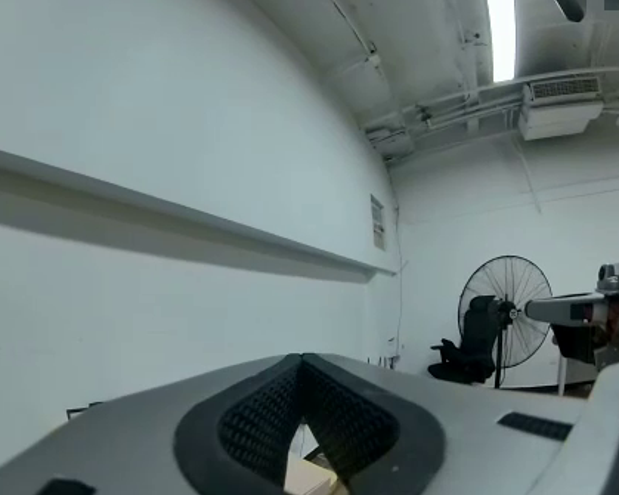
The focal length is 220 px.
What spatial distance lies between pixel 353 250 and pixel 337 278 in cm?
25.4

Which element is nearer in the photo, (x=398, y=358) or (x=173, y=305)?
(x=173, y=305)

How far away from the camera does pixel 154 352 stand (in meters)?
0.639

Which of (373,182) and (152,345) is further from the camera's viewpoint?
(373,182)

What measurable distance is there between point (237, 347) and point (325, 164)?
122.8 cm

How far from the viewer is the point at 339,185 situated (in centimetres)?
157.4

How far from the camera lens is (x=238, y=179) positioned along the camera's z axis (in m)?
0.846

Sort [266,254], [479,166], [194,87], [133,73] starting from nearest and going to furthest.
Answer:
[133,73] → [194,87] → [266,254] → [479,166]

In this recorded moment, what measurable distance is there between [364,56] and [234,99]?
1256 millimetres

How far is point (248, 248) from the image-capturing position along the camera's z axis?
1.051 meters

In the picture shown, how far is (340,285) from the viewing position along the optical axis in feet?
5.706

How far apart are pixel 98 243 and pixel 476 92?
3044 mm

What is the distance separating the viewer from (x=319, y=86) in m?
1.585

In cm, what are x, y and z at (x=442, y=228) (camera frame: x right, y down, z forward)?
(157.5, -22.7, 243.1)

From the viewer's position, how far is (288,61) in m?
1.269

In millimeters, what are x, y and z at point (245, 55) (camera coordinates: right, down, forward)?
(-327, -1026, 939)

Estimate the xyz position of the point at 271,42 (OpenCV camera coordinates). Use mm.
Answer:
(-236, -1340, 1130)

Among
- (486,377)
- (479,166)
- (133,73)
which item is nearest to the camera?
(133,73)

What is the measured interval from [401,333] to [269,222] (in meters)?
2.294

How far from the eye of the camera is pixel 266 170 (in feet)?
3.242

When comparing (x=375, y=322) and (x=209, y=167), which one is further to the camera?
(x=375, y=322)

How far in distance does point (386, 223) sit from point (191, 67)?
223.6 centimetres

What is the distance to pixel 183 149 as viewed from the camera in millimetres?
660
